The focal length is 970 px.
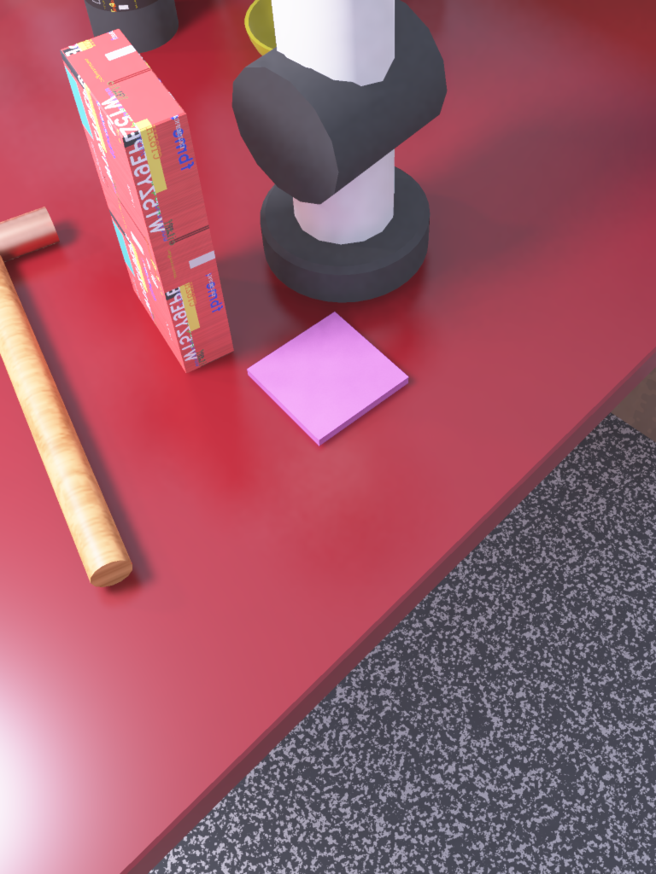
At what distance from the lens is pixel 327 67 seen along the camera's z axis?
1.785 feet

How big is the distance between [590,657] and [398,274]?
75.4 cm

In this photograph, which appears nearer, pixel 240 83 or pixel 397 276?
pixel 240 83

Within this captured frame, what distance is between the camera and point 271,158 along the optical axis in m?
0.607

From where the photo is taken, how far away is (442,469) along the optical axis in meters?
0.593

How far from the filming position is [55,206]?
29.20 inches

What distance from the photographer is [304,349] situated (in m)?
0.642

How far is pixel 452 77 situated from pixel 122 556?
500 millimetres

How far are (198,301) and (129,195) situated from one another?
0.277 feet

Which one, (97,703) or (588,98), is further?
(588,98)

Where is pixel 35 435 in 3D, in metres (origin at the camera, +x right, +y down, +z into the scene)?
(-0.180, -0.001, 0.597)

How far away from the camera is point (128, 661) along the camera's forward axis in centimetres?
53.3

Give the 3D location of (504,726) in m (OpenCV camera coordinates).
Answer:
(0.217, 0.356, 1.194)

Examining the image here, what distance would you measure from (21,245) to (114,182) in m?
0.168

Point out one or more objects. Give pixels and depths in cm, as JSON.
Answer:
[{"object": "tile", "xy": [327, 377], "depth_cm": 62.8}]

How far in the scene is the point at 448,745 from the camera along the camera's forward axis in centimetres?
118.5

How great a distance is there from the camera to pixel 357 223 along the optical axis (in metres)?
0.642

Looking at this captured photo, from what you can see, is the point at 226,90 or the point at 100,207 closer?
the point at 100,207
